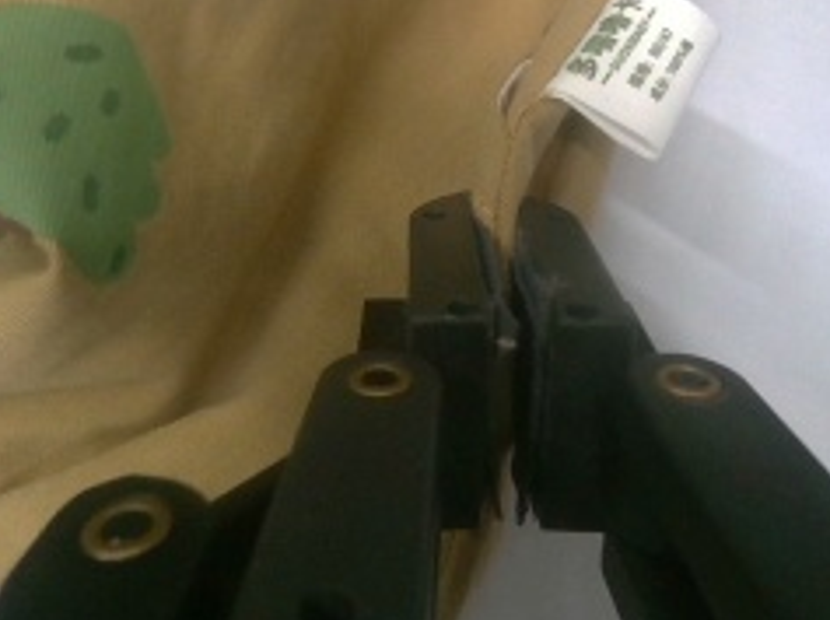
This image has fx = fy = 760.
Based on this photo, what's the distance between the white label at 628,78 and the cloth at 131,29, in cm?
Approx. 5.6 cm.
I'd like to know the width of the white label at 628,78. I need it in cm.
Approx. 1.4 cm.
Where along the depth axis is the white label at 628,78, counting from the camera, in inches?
Approx. 3.5 in.
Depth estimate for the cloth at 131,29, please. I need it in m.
Approx. 0.081 m.
